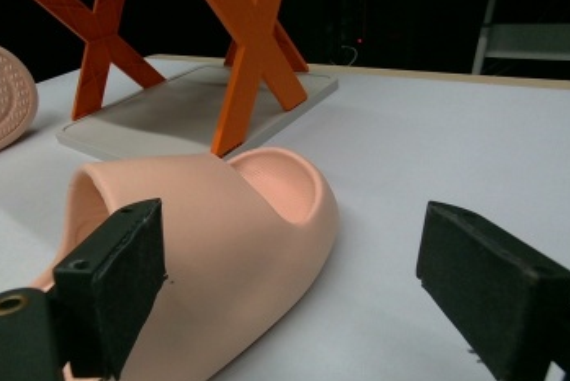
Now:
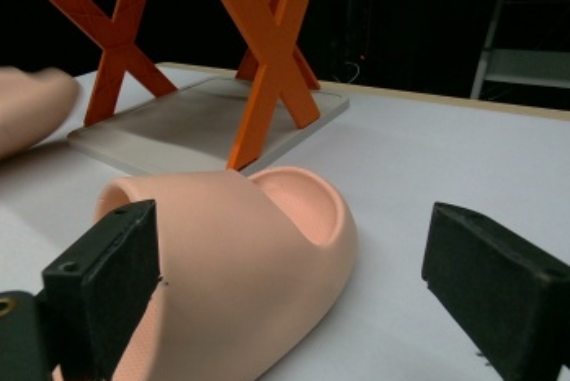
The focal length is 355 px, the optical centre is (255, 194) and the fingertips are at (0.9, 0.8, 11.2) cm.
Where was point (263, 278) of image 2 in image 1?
[235, 258]
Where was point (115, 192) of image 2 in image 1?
[83, 178]
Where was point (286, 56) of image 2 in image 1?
[266, 36]
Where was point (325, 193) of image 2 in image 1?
[305, 172]
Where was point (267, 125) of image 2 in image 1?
[249, 108]
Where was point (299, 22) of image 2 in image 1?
[278, 0]
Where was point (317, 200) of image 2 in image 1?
[298, 180]
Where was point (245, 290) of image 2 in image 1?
[217, 270]
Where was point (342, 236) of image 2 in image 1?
[319, 214]
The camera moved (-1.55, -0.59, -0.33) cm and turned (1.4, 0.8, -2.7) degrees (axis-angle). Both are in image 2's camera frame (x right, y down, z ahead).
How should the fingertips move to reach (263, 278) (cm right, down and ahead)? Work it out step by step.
Same point in image 1: (235, 258)
Lens distortion: small
With the camera's turn undone = (235, 258) rotated by (-1.4, -0.8, 2.7) degrees = (227, 266)
Disparity in x = 227 - 263 = -36 px
Pixels from centre = 227 - 255 = -28 px
Depth = (focal length × move right - pixels from centre × move ahead) / disparity = (355 × (-1.55) - (-28) × (-0.33)) / (-36) = (-550.25 - 9.24) / (-36) = -559.49 / (-36) = 15.5 cm
Right of the camera = (x - centre x) × depth / focal length = (263 - 255) × 15.5 / 355 = 0.3 cm
Down from the camera = (y - centre y) × depth / focal length = (278 - 194) × 15.5 / 355 = 3.7 cm
From the fingertips = (right, down, depth) - fingertips = (0.3, 3.7, 15.5) - (0.9, 0.8, 11.2) = (-0.6, 2.9, 4.3) cm
Would the fingertips close on that exact spot? no
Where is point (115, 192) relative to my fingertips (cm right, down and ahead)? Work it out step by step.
Same point in image 1: (83, 178)
Lens distortion: small
With the camera's turn undone = (83, 178) rotated by (-1.4, -0.8, 2.7) degrees = (78, 178)
Disparity in x = 78 - 115 = -37 px
Pixels from centre = 78 - 255 = -177 px
Depth = (focal length × move right - pixels from centre × move ahead) / disparity = (355 × (-1.55) - (-177) × (-0.33)) / (-37) = (-550.25 - 58.41) / (-37) = -608.66 / (-37) = 16.5 cm
Right of the camera = (x - centre x) × depth / focal length = (115 - 255) × 16.5 / 355 = -6.5 cm
Down from the camera = (y - centre y) × depth / focal length = (192 - 194) × 16.5 / 355 = -0.1 cm
From the fingertips = (right, down, depth) - fingertips = (-6.5, -0.1, 16.5) - (0.9, 0.8, 11.2) = (-7.4, -0.9, 5.3) cm
Would the fingertips close on that exact spot? no
